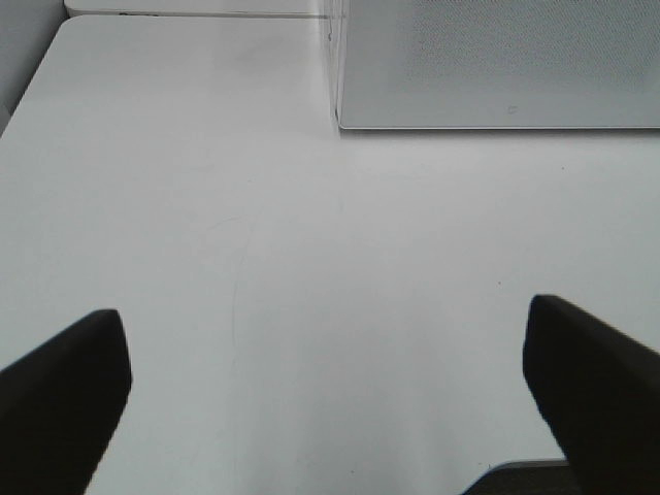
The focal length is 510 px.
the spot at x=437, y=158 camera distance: 52.3 cm.
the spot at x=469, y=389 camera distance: 36.6 cm.
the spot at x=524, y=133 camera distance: 55.0 cm.
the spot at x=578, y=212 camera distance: 47.8 cm.
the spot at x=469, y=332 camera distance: 39.5 cm.
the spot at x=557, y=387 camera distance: 10.9 cm.
